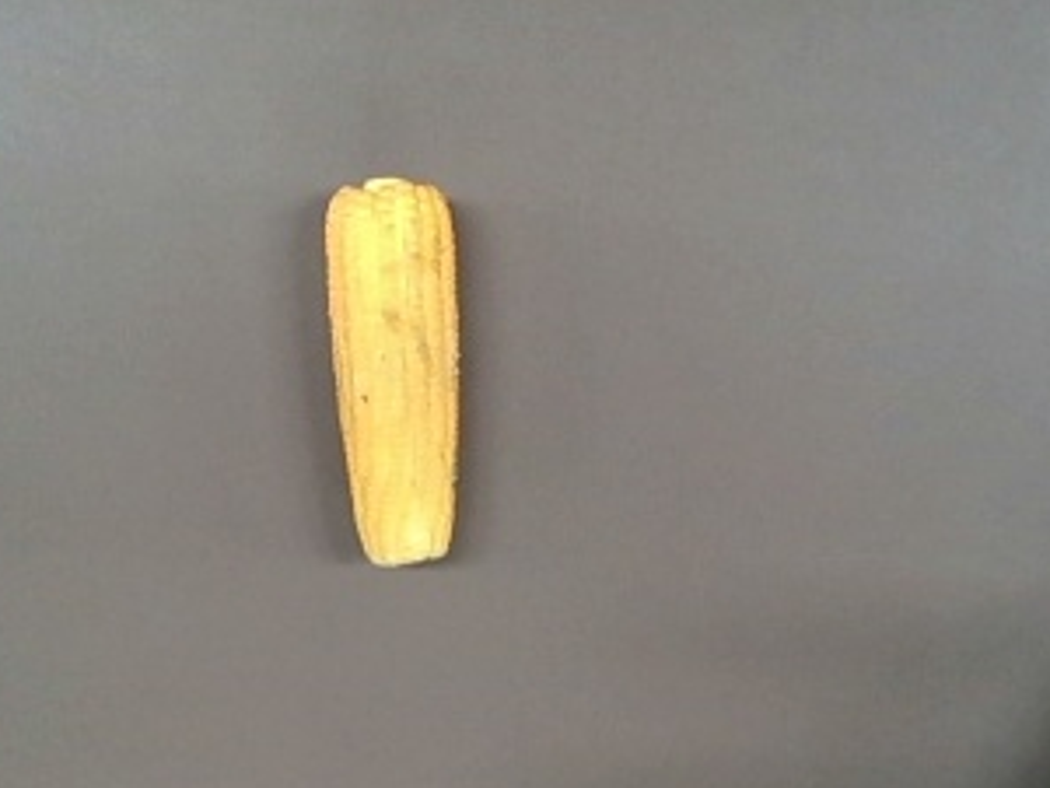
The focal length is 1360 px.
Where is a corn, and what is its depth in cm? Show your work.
Pixel: (393, 264)
Endpoints: (386, 179), (406, 560)
Size in pixels = sqrt((406 - 386)^2 + (560 - 179)^2) = 382 px
True size: about 15.1 cm
Depth = focal length * true size / size in pixels = 1360 * 15.1 / 382 = 53.8 cm
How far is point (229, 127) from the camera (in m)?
0.557
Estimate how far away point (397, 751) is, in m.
0.614
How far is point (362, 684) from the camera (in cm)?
60.8
